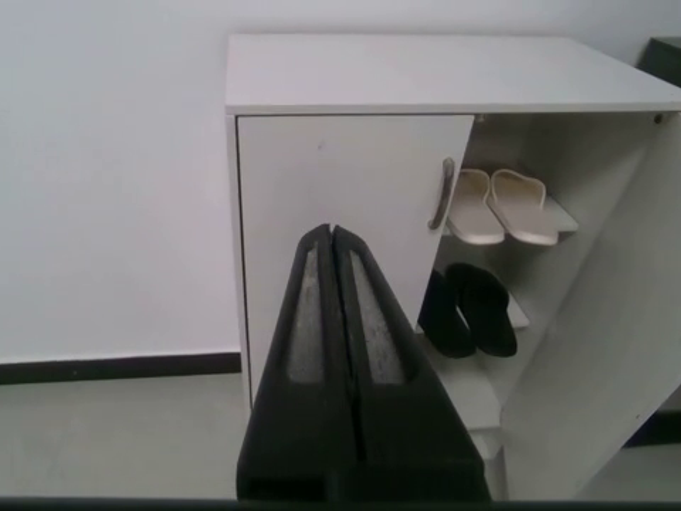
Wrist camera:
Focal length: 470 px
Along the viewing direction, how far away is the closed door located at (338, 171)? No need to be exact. 526 mm
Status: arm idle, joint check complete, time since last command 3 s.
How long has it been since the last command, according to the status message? It has been 3 seconds since the last command.
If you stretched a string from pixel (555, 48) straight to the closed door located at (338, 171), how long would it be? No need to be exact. 426 mm
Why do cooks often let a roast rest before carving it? Resting helps the meat keep more of its juices when it is cut.
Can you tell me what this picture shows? A black gripper is in front of a white cabinet with one side open, showing a light pair and a dark pair of slippers on its shelves.
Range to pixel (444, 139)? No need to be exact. 532 mm
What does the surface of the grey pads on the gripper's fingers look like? Speckled and rough
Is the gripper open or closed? The gripper is closed.
